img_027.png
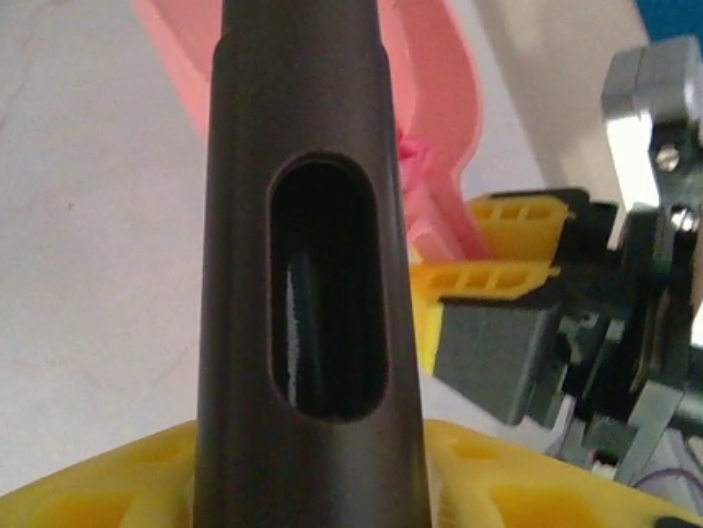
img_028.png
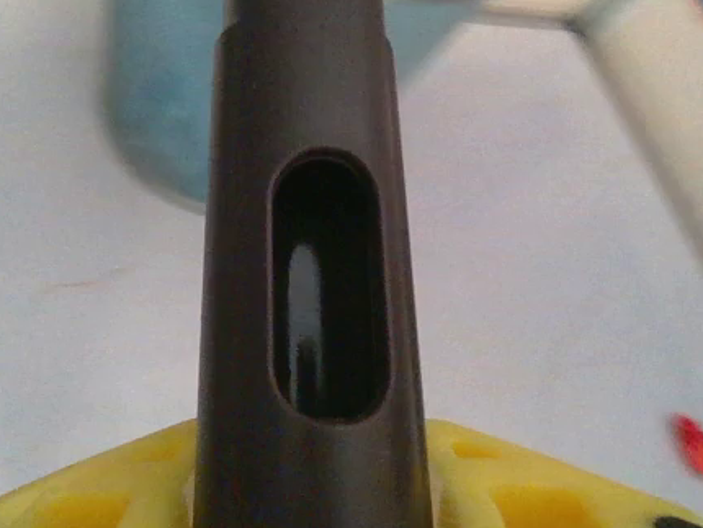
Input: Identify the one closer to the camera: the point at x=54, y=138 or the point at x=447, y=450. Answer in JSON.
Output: {"value": "point at x=447, y=450"}
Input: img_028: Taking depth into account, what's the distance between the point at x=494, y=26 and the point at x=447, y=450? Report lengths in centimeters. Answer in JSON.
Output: {"value_cm": 81.2}
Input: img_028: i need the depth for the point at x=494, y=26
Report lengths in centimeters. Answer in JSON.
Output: {"value_cm": 80.8}
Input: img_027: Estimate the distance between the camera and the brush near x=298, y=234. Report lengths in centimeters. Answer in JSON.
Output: {"value_cm": 7.9}
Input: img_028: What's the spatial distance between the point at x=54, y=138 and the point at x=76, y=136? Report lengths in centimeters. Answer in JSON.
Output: {"value_cm": 1.6}
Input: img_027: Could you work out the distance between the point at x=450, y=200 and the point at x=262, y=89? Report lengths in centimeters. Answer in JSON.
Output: {"value_cm": 18.2}
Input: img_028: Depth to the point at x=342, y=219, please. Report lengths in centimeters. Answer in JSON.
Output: {"value_cm": 7.8}
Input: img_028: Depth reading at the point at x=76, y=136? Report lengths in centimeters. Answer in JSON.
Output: {"value_cm": 50.0}
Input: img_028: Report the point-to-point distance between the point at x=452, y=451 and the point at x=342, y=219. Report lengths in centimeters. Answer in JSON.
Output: {"value_cm": 3.2}
